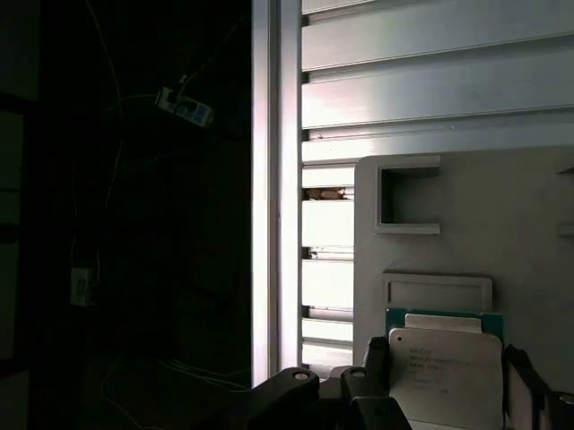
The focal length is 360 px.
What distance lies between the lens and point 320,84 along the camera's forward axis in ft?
0.69

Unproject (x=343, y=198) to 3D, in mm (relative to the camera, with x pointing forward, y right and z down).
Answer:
(207, 34, -14)

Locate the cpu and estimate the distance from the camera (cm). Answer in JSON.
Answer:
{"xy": [445, 371], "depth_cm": 13.0}

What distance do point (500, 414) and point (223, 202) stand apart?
3.295 ft

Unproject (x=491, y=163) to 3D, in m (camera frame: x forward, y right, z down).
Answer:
(0.174, 0.101, -0.029)

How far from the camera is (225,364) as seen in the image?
109.5 centimetres

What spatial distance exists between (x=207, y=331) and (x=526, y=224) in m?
1.07

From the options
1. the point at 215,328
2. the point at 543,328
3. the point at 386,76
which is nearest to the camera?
the point at 543,328

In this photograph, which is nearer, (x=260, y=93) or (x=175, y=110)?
(x=260, y=93)

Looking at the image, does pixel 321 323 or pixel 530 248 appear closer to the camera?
pixel 530 248

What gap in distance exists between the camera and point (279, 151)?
0.21m

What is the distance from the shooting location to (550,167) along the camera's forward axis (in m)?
0.17

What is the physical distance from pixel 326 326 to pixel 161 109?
1.11m

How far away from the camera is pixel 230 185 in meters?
1.08

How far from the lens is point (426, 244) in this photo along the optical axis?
17.0cm

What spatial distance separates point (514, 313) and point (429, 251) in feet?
0.17

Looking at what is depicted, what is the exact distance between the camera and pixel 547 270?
0.17 metres

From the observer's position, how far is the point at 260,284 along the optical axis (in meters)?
0.21
